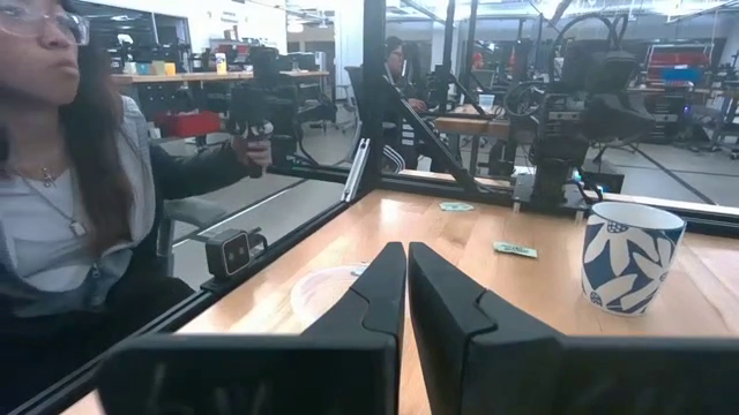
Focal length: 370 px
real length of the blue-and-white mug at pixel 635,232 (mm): 127
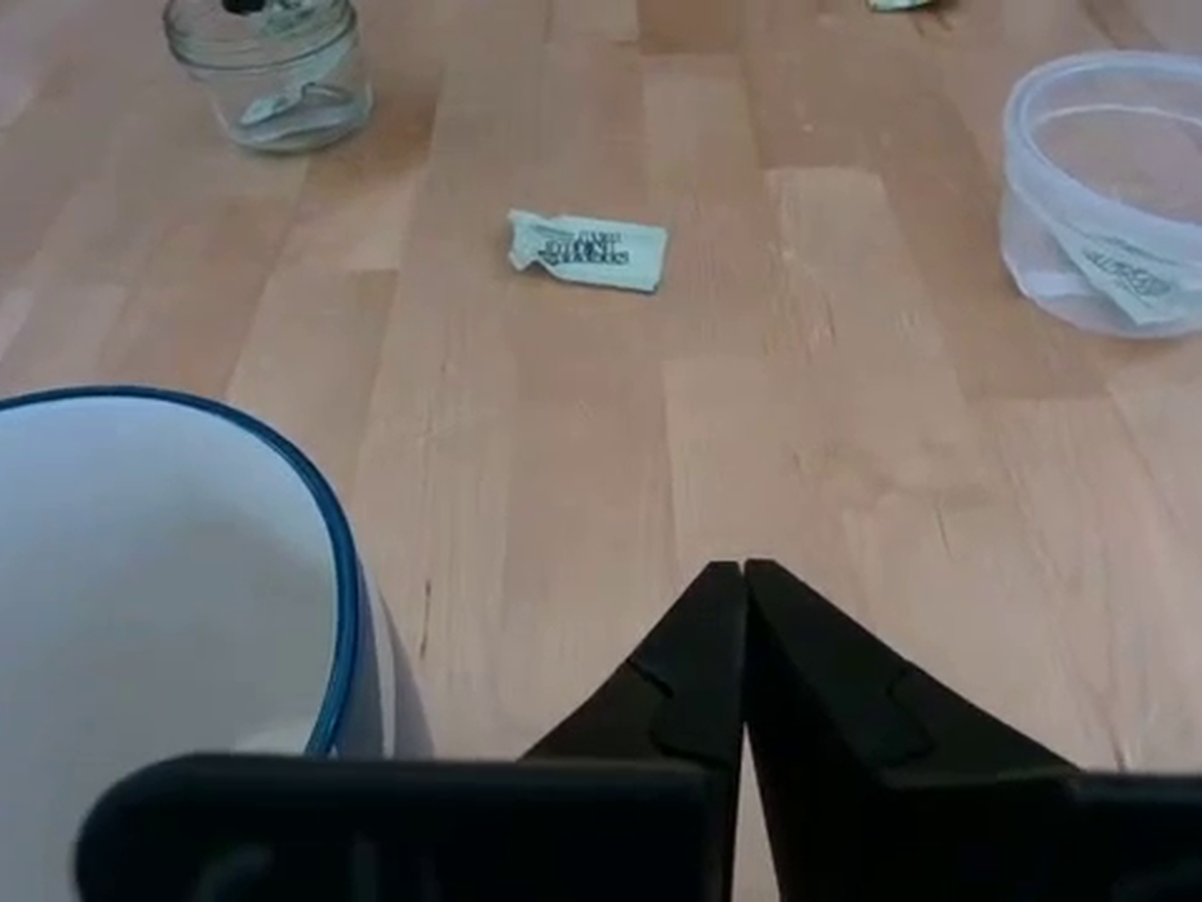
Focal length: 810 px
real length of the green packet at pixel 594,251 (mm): 55
